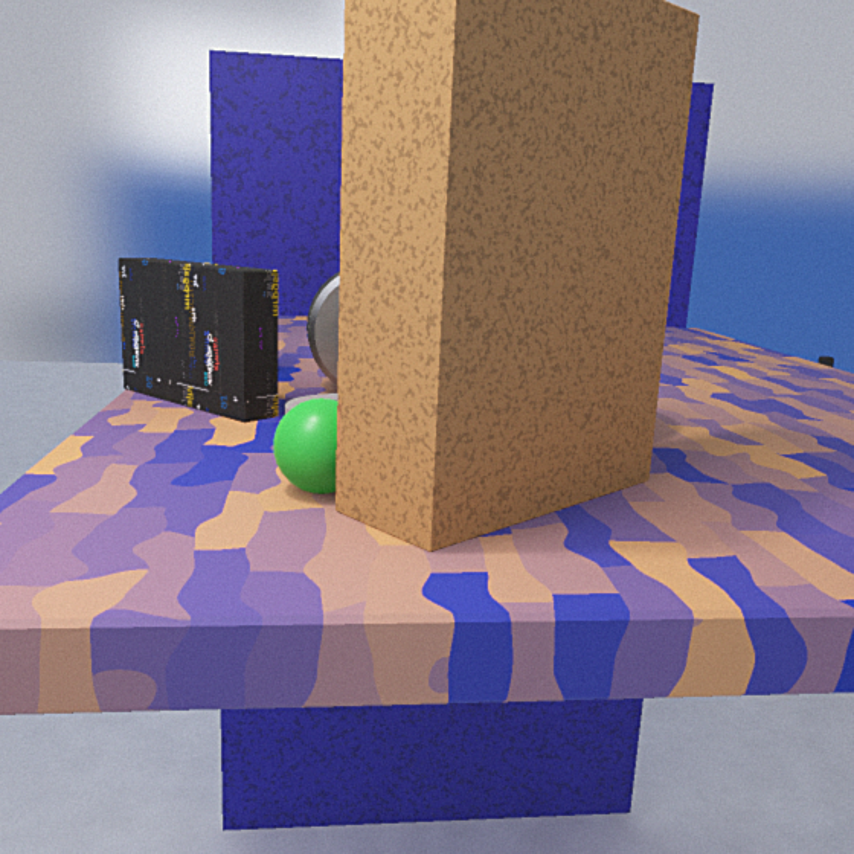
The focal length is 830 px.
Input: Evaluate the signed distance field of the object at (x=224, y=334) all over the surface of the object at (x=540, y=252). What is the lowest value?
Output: ~14.7 cm
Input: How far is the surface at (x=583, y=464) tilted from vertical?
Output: ~0°
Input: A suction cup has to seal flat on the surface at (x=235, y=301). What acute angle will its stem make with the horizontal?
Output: ~0°
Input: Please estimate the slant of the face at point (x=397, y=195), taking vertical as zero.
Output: ~0°
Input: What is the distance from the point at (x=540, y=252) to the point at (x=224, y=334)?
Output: ~22.4 cm
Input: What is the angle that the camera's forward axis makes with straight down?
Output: ~76°
